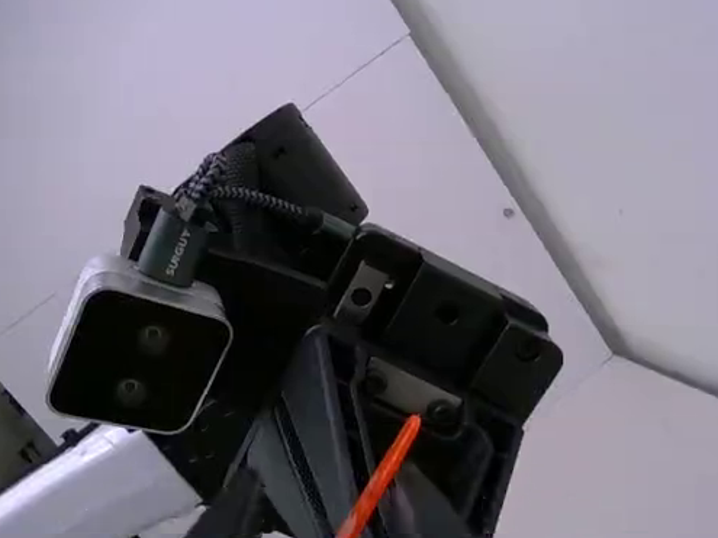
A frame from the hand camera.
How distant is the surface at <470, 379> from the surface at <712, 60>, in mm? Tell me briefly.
roughly 450 millimetres
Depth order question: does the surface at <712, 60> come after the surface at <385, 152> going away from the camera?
no
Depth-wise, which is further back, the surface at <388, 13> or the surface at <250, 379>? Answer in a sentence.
The surface at <388, 13> sits farther back.
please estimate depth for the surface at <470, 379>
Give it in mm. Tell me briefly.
Looks like 165 millimetres.
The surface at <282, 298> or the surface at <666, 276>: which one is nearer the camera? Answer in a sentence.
The surface at <282, 298> is closer.
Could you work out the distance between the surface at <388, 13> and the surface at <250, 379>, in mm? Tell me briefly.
Around 763 millimetres, point to point.
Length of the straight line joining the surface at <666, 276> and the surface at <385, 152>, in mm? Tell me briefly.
Roughly 406 millimetres in a straight line.
